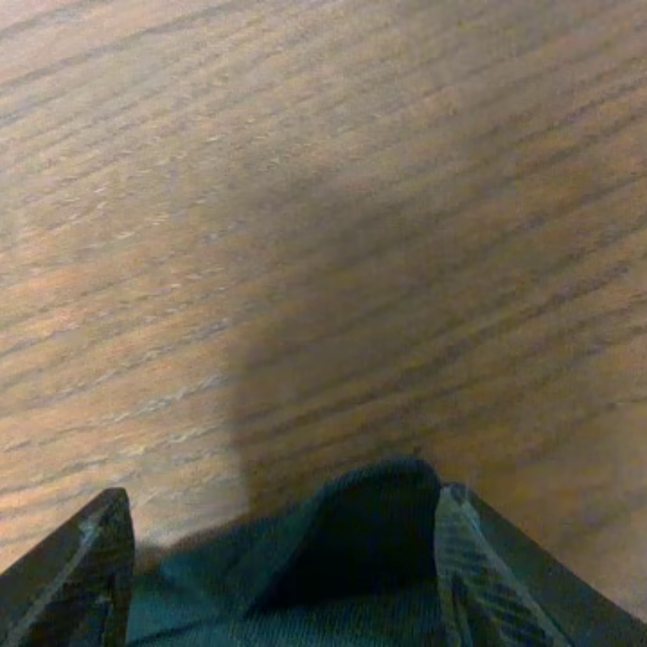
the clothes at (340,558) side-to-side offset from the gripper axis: Right 12 mm.
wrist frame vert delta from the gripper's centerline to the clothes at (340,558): Down 22 mm.
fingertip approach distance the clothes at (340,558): 16 mm.
